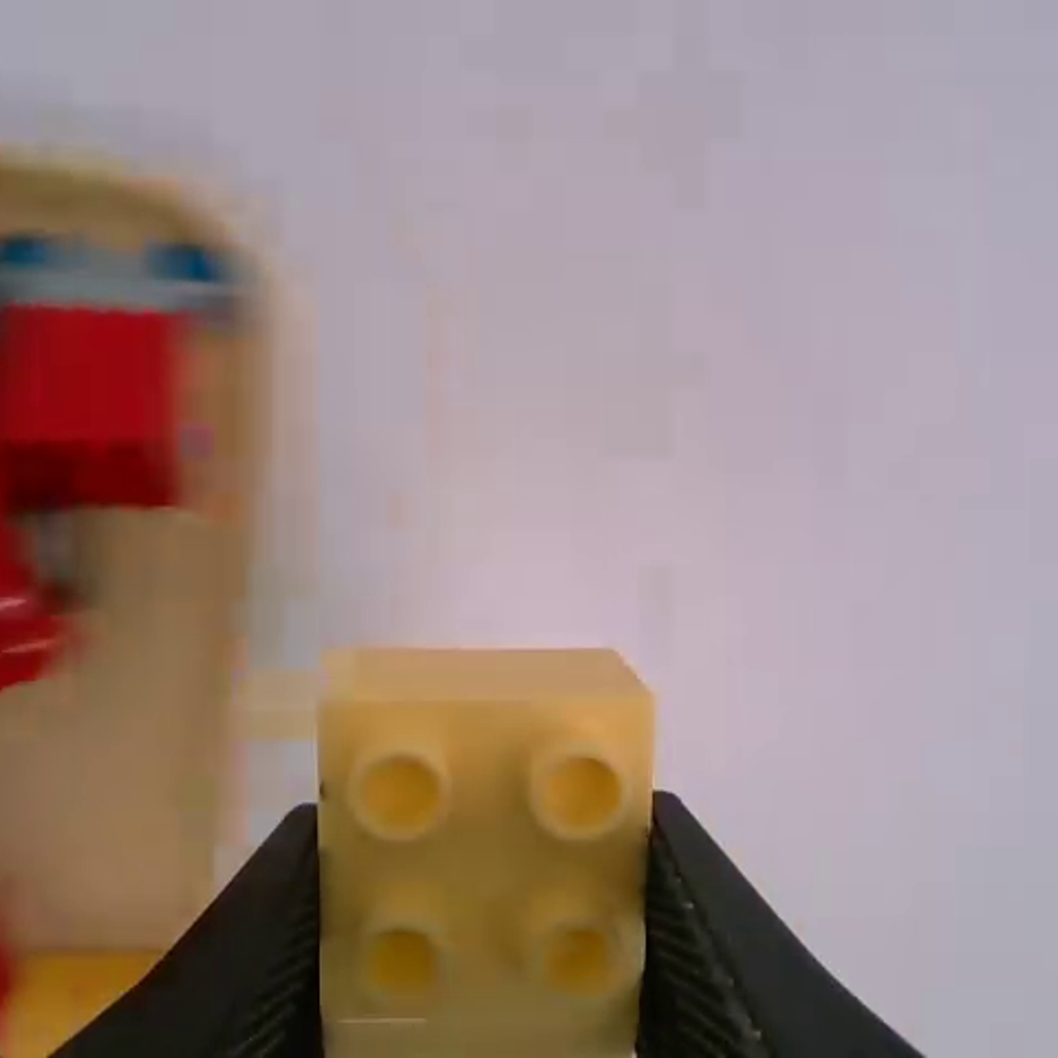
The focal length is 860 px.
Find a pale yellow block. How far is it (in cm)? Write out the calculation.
Position in the image: (488, 772)
Edges: (322, 854), (644, 854)
Apparent size = 644 - 322 = 322 px
Real size ≈ 3.0 cm
Distance from the camera = focal length × real size / apparent size = 860 × 3.0 / 322 = 8.0 cm
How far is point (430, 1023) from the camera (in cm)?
8.1
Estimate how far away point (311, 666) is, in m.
0.203
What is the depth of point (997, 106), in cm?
23.3
